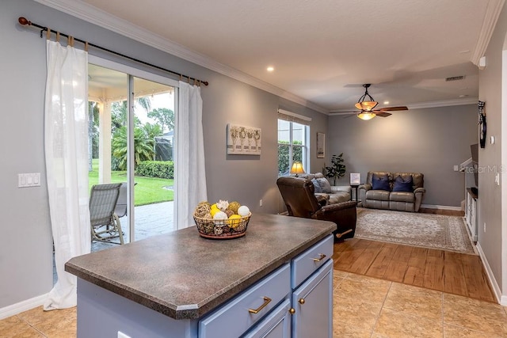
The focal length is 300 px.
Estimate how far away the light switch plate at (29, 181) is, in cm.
247.7
